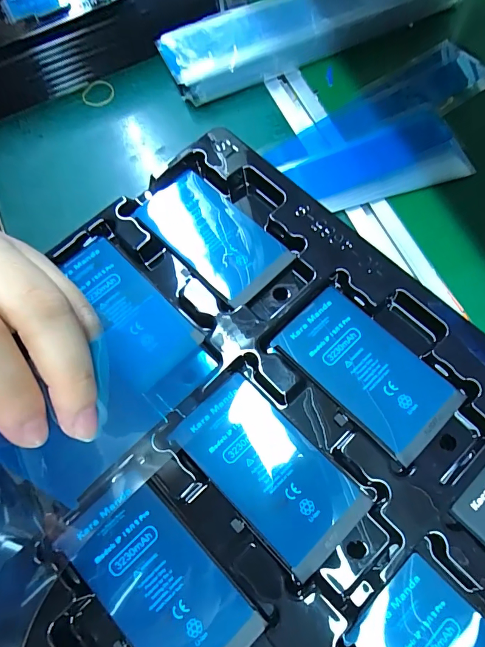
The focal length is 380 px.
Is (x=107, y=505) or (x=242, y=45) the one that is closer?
(x=107, y=505)

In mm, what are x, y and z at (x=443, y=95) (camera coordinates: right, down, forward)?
(207, -226, 389)

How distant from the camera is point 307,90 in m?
0.434

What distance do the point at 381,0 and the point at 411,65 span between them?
0.071 m

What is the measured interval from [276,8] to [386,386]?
448mm

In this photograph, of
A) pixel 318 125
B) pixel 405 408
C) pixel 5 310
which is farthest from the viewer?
pixel 318 125

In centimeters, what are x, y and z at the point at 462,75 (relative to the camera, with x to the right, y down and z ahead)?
(22.7, -24.8, 39.1)

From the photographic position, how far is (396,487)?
0.146m

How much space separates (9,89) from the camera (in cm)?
44.0

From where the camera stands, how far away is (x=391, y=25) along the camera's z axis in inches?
17.15

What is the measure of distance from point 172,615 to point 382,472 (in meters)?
0.103

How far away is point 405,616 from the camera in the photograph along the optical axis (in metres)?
0.128

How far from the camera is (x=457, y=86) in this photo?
1.279 feet

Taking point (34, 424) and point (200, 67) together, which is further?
point (200, 67)

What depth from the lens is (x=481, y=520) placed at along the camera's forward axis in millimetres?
138

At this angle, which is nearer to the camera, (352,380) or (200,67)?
(352,380)

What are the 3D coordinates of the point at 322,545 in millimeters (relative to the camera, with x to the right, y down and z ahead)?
(33, 93, 144)

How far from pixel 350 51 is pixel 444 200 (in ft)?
0.688

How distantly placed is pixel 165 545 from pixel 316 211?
0.175 meters

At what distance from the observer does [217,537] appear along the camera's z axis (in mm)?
153

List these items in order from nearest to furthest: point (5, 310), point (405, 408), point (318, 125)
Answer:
point (5, 310) < point (405, 408) < point (318, 125)

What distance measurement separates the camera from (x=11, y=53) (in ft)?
1.405

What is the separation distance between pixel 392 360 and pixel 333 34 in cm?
40.2
